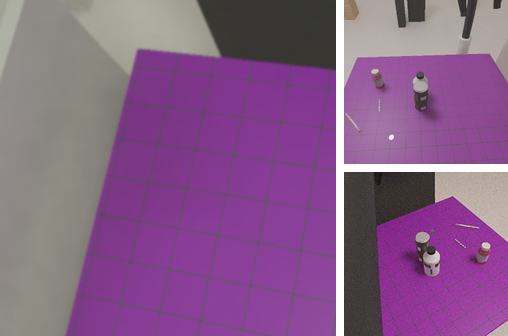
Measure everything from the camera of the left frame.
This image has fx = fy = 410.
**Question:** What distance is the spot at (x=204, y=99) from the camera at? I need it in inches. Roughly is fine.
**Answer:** Its depth is about 23 in.

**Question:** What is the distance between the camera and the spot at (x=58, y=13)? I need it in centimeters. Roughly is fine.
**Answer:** Roughly 59 cm from the viewpoint.

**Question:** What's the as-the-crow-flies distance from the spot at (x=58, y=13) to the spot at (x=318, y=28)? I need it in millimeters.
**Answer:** About 493 mm apart.

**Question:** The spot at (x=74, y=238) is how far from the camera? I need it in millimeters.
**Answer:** Somewhere near 688 mm.

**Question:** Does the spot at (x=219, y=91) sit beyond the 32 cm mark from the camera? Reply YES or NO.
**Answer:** YES

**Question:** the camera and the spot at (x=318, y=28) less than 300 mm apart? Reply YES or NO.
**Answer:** NO

